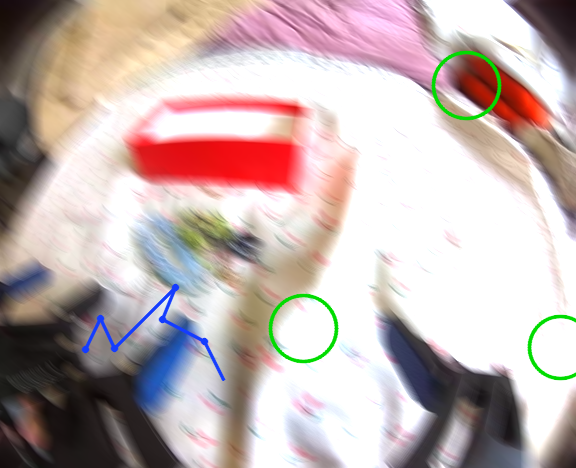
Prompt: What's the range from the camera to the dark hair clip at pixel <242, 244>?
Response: 17.5 centimeters.

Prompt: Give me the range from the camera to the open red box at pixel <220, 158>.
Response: 18.4 centimeters.

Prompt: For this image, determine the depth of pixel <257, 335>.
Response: 14.9 centimeters.

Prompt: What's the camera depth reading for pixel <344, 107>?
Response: 27.6 centimeters.

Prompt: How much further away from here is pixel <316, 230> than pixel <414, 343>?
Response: 11.1 centimeters.

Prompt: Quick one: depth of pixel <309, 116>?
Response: 27.7 centimeters.

